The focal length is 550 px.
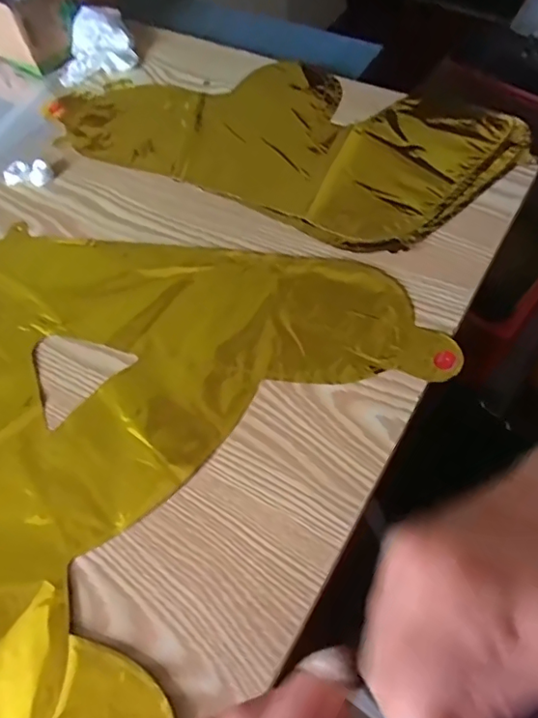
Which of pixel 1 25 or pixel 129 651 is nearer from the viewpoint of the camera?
pixel 129 651

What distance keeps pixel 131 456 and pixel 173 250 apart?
0.173 m

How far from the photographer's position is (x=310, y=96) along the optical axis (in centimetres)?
53.7

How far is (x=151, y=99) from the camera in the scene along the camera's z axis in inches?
22.05

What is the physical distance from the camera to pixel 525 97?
911 millimetres

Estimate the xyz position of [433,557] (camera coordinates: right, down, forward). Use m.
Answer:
(0.058, 0.069, 0.190)

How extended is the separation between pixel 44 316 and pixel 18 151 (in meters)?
0.212

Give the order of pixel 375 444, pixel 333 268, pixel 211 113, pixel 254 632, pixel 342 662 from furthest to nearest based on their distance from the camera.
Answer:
pixel 211 113 > pixel 333 268 > pixel 375 444 > pixel 254 632 > pixel 342 662

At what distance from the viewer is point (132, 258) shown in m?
0.449

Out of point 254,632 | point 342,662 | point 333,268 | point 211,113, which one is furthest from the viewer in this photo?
point 211,113

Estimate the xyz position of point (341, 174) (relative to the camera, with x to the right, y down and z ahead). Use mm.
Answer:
(63, -159, 476)

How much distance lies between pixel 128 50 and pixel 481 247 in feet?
1.419

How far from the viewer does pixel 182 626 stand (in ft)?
0.997

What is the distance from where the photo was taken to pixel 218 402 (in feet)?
1.225

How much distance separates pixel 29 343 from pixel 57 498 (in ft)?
0.417

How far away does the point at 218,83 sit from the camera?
1.866ft

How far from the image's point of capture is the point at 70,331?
1.379ft

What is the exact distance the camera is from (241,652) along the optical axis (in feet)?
0.959

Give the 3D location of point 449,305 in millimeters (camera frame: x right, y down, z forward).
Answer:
(130, -38, 391)

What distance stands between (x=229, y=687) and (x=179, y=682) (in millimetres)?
26

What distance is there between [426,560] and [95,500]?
22.6 cm

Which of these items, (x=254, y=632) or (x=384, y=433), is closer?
(x=254, y=632)

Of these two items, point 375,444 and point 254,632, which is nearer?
point 254,632
